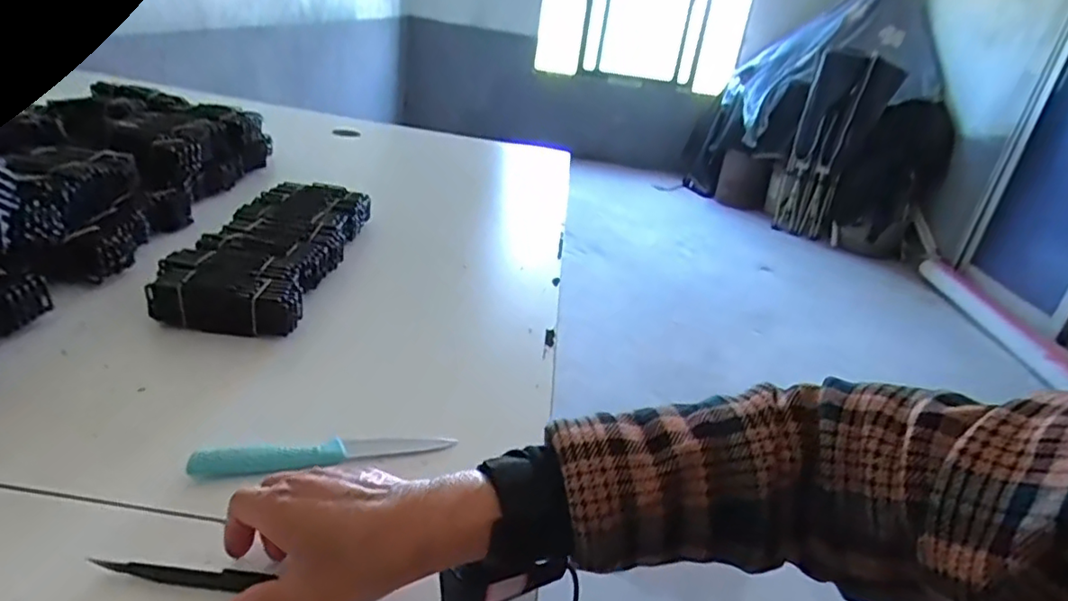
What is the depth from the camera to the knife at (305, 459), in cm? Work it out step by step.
Edge pixels: (186, 466), (456, 443)
Real size across the line of sight ≈ 19.7 cm
Size in the image = sqrt((456 - 186)^2 + (466 - 443)^2) = 271 px
Focal length ≈ 610 px
Depth = focal length * real size / size in the image = 610 * 19.7 / 271 = 44.3 cm
